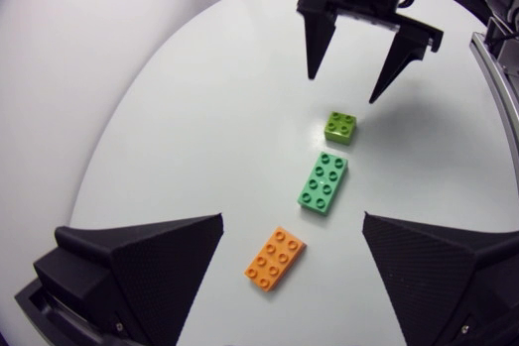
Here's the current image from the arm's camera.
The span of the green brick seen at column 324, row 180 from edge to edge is 3 cm.
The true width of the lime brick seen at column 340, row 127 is 4 cm.
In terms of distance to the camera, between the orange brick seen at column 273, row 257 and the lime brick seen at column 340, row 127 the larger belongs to the lime brick.
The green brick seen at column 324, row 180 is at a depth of 23 cm.
